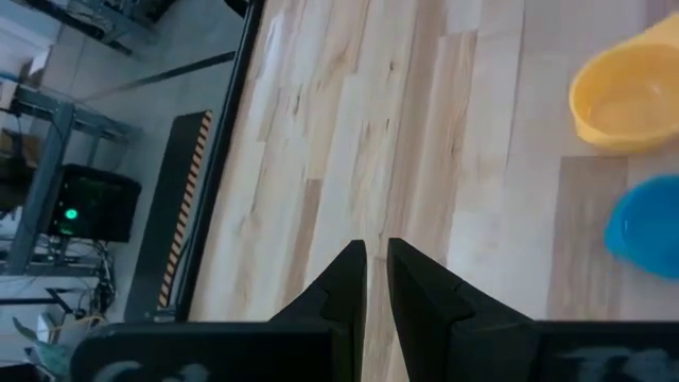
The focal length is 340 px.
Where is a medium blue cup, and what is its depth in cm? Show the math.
Position in the image: (642, 229)
Opposite edges: (641, 184), (641, 267)
Apparent size = 267 - 184 = 83 px
Physical size ≈ 5.7 cm
Depth = focal length * physical size / apparent size = 340 * 5.7 / 83 = 23.3 cm
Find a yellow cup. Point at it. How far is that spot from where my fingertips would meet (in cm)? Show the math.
Where the fingertips would meet: pixel (374, 255), depth ≈ 11.0 cm
Yellow cup: pixel (623, 97), depth ≈ 27.8 cm
Forward = object depth - fingertip depth = 27.8 - 11.0 = 16.8 cm
Right of the fingertips ≈ 22.0 cm
Down from the fingertips ≈ -9.9 cm
Straight-line distance = sqrt(forward^2 + right^2 + down^2) = sqrt(16.8^2 + 22.0^2 + (-9.9)^2) = 29.4 cm
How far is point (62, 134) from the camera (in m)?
2.448
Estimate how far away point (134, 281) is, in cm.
242.0
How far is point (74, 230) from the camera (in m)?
2.424
